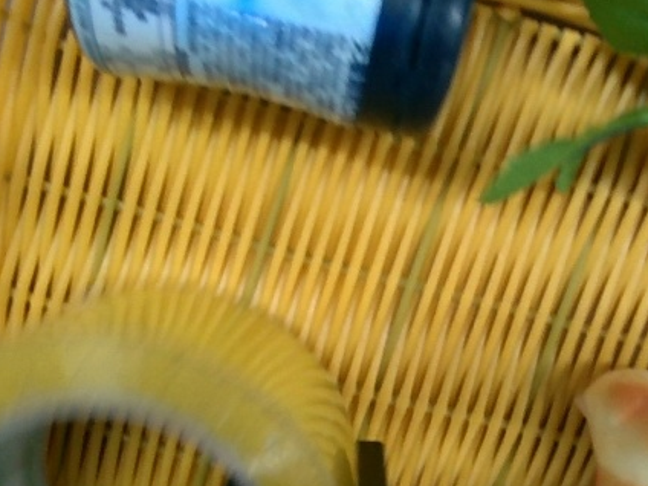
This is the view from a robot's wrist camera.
Let me know the depth of pixel x=645, y=390. (in inches) Reply in plain English.
=> 5.9 inches or so.
Depth reading at pixel x=387, y=271 in inches? Reply in plain English.
=> Looks like 6.7 inches.
Estimate depth: pixel x=408, y=228. (in inches) Reply in plain English.
=> Maybe 6.5 inches.
How far away does pixel x=393, y=376 sit from the point where this was shot in inches? Reply in plain English.
=> Close to 6.7 inches.
